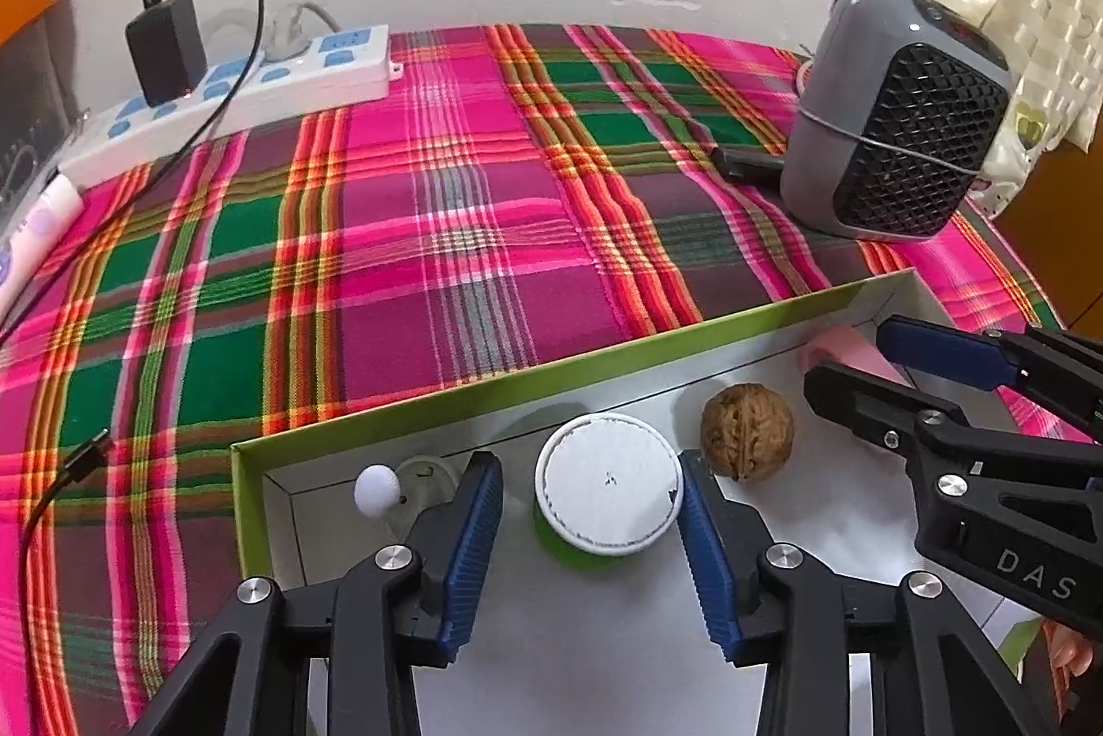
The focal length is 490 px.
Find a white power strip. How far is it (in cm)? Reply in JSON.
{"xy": [247, 95], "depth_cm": 20.4}
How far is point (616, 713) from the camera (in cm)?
9.9
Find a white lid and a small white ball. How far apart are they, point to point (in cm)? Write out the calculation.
White lid: at (609, 492), depth ≈ 10.3 cm
Small white ball: at (374, 487), depth ≈ 10.4 cm
Gap across the image ≈ 5.5 cm
Depth gap = 10.4 − 10.3 = 0.1 cm
Straight-line distance = √(gap across the image² + depth gap²) = √(5.5² + 0.1²) = 5.5 cm
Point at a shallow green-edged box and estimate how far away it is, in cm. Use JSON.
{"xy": [398, 409], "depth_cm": 10.6}
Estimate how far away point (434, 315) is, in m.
0.162
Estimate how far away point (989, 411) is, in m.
0.140
